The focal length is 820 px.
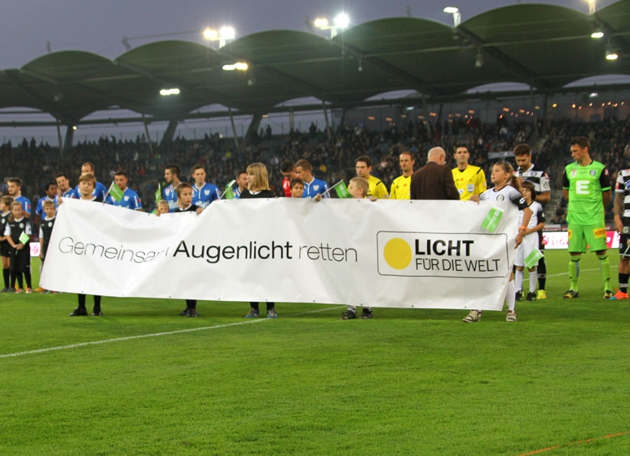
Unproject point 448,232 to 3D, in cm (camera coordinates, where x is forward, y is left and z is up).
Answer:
(949, -156, -6)

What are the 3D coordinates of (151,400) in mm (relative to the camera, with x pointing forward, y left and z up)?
(5397, 1066, -1130)

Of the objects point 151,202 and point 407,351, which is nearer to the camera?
point 407,351

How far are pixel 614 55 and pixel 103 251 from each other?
2647cm

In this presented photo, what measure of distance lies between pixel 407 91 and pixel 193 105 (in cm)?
1225

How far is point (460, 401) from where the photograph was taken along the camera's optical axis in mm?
5178

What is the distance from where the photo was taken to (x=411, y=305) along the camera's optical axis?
9.58m

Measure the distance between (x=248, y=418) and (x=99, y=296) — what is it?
6224mm

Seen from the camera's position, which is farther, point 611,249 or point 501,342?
point 611,249

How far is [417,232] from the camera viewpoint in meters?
9.59

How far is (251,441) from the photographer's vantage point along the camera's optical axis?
4.41 metres

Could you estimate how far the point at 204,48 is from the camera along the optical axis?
33.9 meters

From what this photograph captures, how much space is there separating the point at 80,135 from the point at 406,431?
48.5 meters

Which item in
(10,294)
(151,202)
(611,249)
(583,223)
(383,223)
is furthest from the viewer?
(151,202)

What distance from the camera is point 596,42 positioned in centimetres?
3228

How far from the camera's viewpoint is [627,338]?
25.3 feet

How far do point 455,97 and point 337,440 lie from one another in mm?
39279

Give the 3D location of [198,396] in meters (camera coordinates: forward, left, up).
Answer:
(5.49, 0.78, -1.12)

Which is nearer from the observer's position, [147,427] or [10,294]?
[147,427]

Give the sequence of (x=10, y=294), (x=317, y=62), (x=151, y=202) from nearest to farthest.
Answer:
1. (x=10, y=294)
2. (x=317, y=62)
3. (x=151, y=202)

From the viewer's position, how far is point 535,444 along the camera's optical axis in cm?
418

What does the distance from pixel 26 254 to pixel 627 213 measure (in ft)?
34.1

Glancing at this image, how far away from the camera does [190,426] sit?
4732 mm
